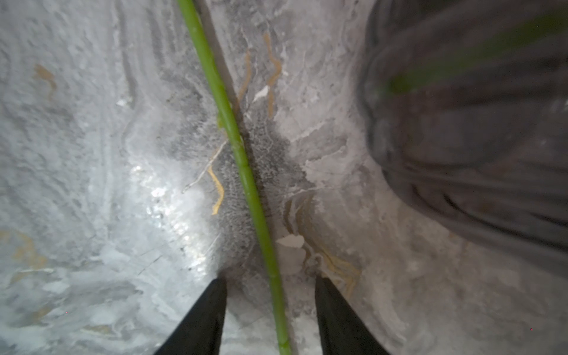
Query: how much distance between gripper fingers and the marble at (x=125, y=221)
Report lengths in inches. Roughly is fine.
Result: 3
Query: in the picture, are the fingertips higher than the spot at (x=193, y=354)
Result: yes
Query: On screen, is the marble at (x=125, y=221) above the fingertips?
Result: yes
